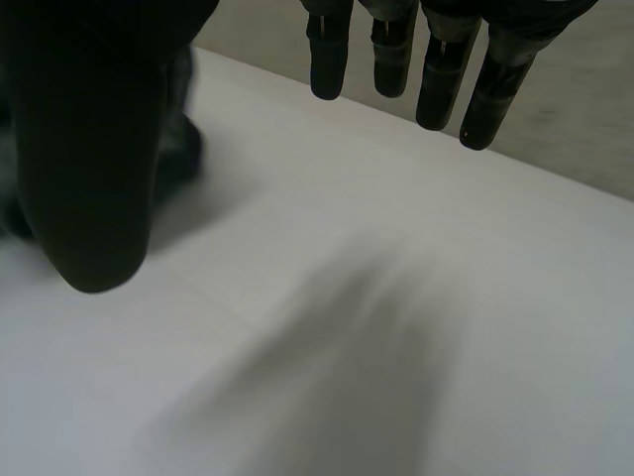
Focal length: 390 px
Query: How far is pixel (540, 419) to pixel (205, 422)? In millimetres, please.
Result: I'd say 264 mm.
Query: How far into the scene is pixel (262, 323), counting from the camera? In millimetres, please.
Result: Maybe 354 mm.
Query: In this image, which is closer: pixel (271, 327) or pixel (168, 457)?
Result: Looks like pixel (168, 457).
Query: I need the actual distance from pixel (168, 457) to pixel (262, 323), not the on-screen one. In millimetres, please.
Result: Roughly 125 mm.
Query: How far apart are pixel (271, 327) and pixel (94, 327) in real space, point to point? In millimetres, please.
Result: That's roughly 151 mm.
